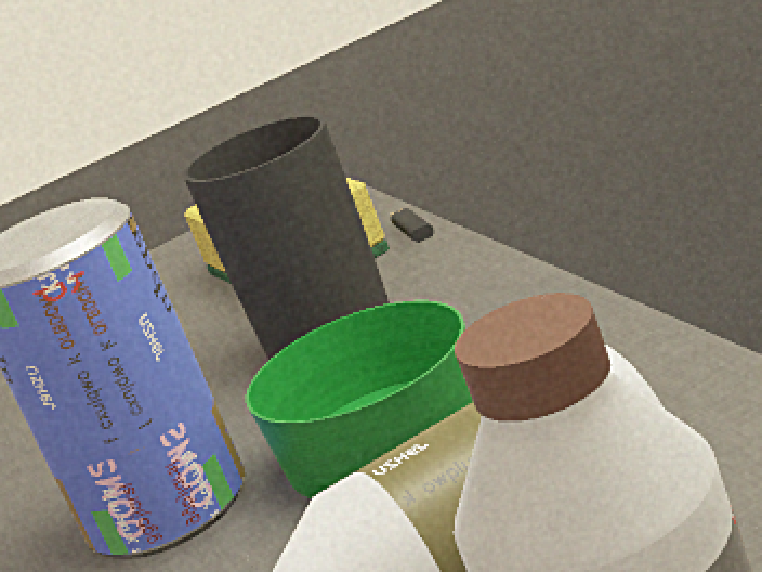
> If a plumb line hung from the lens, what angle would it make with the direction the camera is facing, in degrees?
69
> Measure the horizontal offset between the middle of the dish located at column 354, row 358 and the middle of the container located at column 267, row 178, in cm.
11.5
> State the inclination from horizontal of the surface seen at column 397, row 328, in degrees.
85
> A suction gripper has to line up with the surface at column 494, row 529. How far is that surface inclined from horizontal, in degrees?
59
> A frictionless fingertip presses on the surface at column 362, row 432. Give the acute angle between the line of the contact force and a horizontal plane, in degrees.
5
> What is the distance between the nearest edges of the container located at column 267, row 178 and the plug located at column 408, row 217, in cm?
6.2
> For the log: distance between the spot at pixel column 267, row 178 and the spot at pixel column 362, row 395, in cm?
9.7
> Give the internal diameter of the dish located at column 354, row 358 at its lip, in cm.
8.5
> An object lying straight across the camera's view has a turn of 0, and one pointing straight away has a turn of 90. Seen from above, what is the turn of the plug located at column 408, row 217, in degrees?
72
